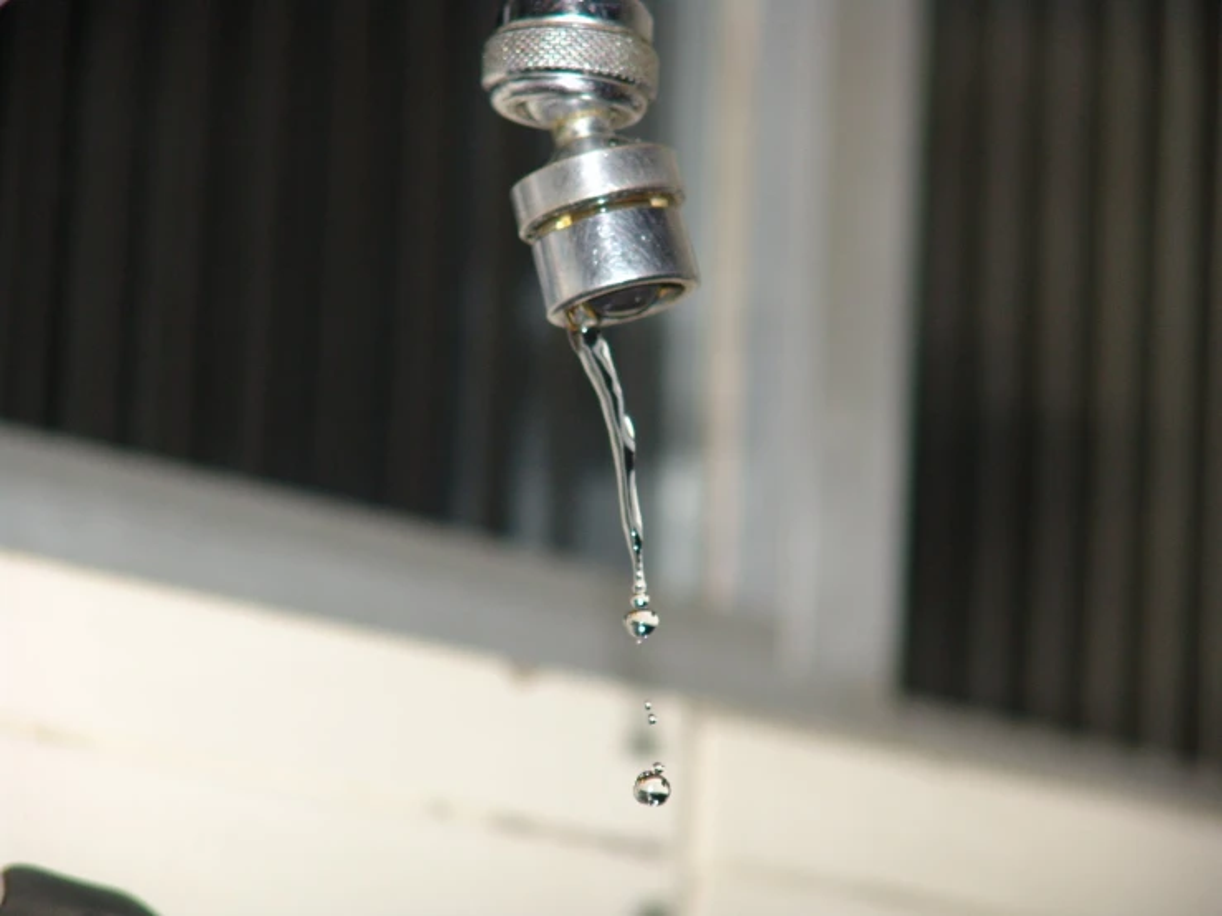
A ruler laid along the knurled metal ring would read about 2.4 cm.
